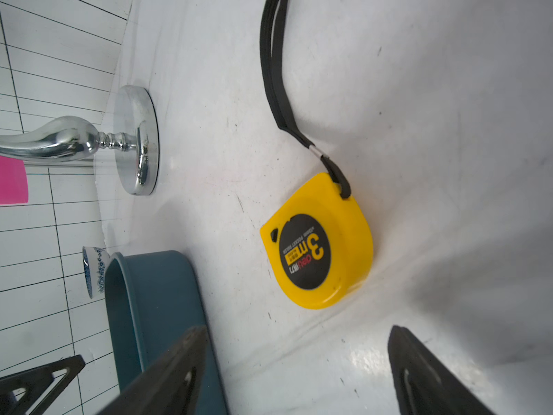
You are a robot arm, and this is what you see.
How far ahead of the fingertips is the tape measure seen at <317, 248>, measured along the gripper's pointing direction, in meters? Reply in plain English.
The along-axis distance from the fingertips to the tape measure seen at <317, 248> works out to 0.027 meters.
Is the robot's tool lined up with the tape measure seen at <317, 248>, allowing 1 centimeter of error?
No
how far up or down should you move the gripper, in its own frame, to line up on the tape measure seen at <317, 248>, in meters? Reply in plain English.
The up/down move of the end effector in its own frame that lines it up with the tape measure seen at <317, 248> is 0.023 meters up.
